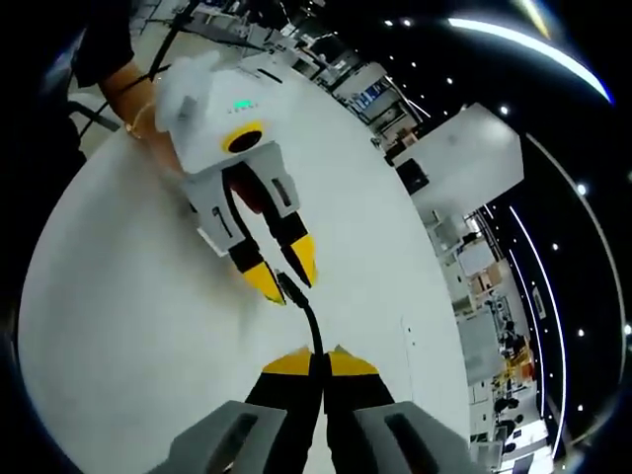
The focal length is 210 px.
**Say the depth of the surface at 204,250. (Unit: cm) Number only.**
19.1

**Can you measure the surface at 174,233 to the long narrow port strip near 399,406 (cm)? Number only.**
Not found.

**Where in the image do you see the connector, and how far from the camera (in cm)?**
289,287, 18.1 centimeters

